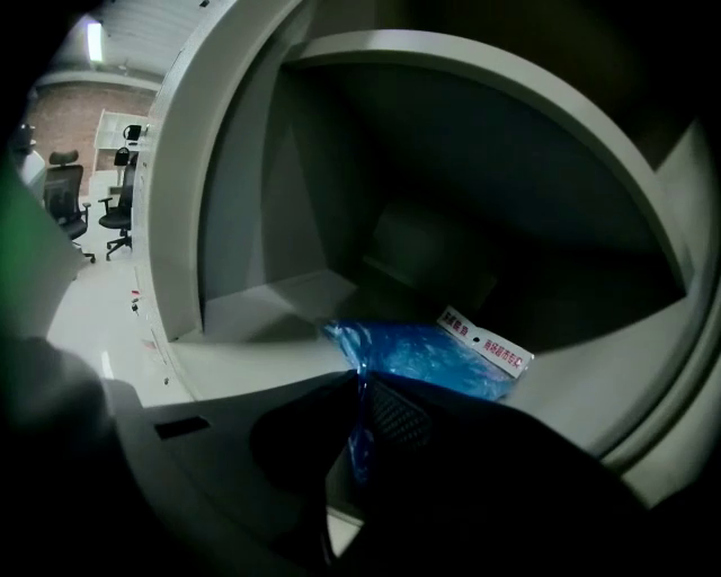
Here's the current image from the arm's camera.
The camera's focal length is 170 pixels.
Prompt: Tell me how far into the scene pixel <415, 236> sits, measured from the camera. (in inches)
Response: 15.3

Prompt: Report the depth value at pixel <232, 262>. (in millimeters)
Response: 123

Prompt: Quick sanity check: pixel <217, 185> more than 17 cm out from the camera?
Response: no

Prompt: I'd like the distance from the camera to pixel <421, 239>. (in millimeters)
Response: 386

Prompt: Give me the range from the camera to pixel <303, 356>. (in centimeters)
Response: 12.2

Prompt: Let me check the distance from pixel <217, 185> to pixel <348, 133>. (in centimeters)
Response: 15.3

